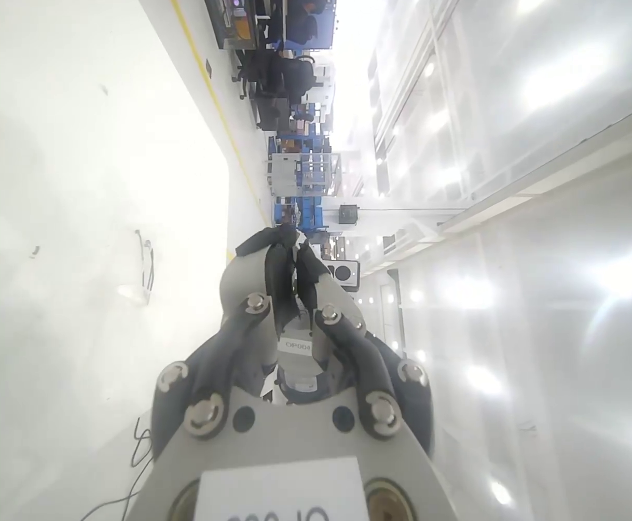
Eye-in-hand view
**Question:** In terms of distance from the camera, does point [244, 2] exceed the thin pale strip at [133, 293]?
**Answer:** Yes

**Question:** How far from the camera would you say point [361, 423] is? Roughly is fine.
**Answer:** 6 centimeters

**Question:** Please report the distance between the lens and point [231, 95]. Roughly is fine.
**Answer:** 279 centimeters

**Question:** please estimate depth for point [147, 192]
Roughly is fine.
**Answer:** 33 centimeters

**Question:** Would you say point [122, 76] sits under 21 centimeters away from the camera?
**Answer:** No

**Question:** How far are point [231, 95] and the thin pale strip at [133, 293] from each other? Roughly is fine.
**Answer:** 338 centimeters

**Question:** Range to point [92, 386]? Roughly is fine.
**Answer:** 24 centimeters

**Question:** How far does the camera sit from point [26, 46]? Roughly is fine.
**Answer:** 17 centimeters

